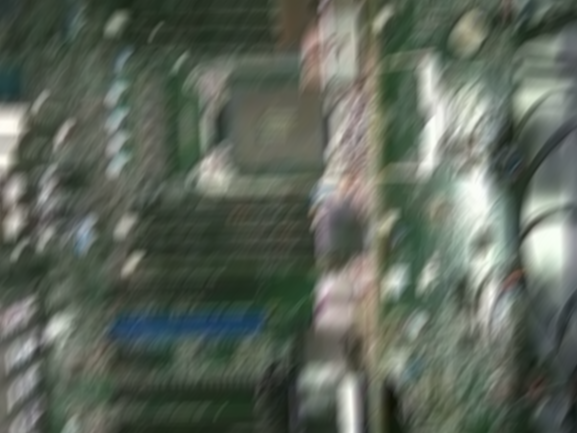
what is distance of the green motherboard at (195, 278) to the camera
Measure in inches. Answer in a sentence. The distance from the camera to the green motherboard at (195, 278) is 14.6 in.
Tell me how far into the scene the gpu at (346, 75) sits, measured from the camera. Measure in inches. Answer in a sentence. The range from the camera to the gpu at (346, 75) is 4.6 in.
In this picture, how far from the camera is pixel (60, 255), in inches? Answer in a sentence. The z-distance from the camera to pixel (60, 255) is 14.7 in.
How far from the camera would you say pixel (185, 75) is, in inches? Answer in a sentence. The depth of pixel (185, 75) is 14.3 in.
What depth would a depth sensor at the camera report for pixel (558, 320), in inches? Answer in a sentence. The depth at pixel (558, 320) is 14.9 in.
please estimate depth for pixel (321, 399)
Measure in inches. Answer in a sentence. Relative to the camera, pixel (321, 399) sits at a depth of 4.5 in.
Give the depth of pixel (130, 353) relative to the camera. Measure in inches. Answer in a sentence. The depth at pixel (130, 353) is 14.7 in.
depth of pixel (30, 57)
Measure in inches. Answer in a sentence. In camera coordinates, pixel (30, 57) has a depth of 14.4 in.
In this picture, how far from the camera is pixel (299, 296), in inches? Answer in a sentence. The depth at pixel (299, 296) is 14.6 in.
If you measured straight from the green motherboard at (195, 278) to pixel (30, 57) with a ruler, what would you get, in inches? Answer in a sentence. A string stretched from the green motherboard at (195, 278) to pixel (30, 57) would measure 6.4 in.
